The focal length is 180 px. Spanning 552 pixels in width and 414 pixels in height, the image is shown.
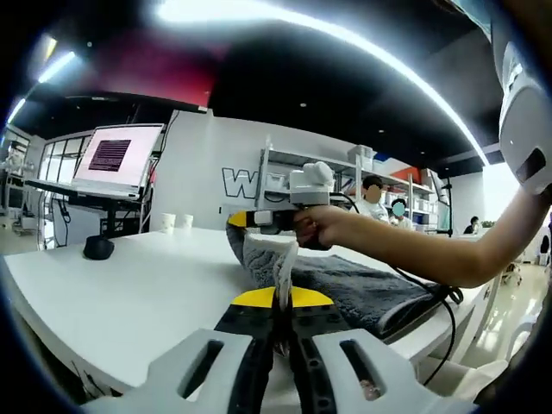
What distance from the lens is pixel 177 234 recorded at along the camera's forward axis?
2.299 feet

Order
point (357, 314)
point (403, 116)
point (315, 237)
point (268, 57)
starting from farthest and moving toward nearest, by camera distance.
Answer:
point (403, 116) → point (268, 57) → point (315, 237) → point (357, 314)

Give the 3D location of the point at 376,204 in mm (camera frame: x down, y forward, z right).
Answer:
(-19, 1675, 988)

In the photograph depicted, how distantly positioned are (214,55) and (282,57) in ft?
5.911

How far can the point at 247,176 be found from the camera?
294.1 centimetres

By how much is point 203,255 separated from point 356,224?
14.10 inches

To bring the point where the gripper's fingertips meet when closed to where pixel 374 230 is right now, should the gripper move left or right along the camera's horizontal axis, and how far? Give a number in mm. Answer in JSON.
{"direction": "right", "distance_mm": 131}

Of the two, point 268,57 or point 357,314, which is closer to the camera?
point 357,314

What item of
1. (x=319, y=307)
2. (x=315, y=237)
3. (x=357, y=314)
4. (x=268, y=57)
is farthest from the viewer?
(x=268, y=57)

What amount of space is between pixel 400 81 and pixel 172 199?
3728 millimetres

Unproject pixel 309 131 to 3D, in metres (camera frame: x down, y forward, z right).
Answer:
(-1.431, 3.246, 0.568)

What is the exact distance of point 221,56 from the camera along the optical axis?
0.482 metres

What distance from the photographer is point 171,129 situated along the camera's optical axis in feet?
7.923

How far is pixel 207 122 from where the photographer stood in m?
2.603

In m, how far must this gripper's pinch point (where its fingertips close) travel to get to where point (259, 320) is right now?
0.053

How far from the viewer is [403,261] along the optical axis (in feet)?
0.620

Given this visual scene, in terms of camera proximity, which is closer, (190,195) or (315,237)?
(315,237)

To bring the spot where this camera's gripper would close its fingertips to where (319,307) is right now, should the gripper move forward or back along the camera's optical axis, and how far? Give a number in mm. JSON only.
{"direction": "back", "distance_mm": 43}

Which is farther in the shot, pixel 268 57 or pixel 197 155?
pixel 197 155

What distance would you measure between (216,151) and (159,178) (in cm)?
105.9

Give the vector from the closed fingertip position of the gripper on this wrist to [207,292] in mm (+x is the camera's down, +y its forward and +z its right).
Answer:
(64, 87, -93)

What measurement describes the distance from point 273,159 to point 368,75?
1.940 metres

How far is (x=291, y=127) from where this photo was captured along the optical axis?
3152 mm

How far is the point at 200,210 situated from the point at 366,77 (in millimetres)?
3053

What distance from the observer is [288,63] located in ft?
5.861

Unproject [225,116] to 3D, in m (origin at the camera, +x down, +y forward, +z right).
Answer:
(-1.619, 2.913, -0.971)

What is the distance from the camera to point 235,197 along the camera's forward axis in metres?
2.859
